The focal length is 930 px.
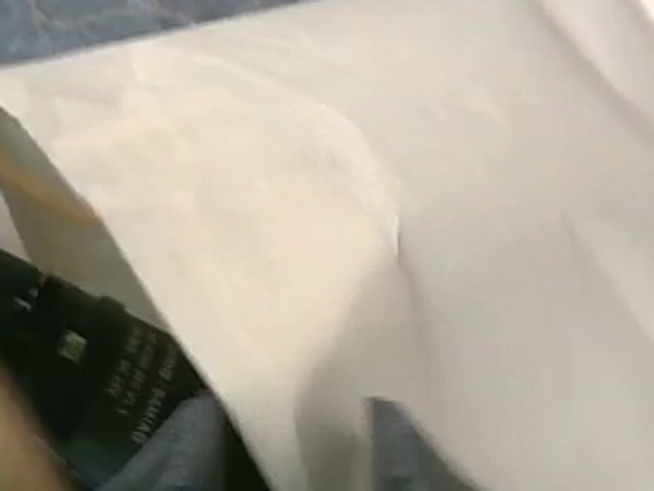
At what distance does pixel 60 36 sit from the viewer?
0.586 m

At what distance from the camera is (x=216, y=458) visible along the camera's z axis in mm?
124

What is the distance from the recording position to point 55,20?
0.591 metres

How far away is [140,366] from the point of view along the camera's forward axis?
0.700 feet

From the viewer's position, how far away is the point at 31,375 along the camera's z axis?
201 millimetres

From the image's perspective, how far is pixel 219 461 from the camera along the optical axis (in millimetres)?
131

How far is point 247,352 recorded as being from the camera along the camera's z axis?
0.163 m

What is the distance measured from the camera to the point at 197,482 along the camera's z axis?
107 millimetres
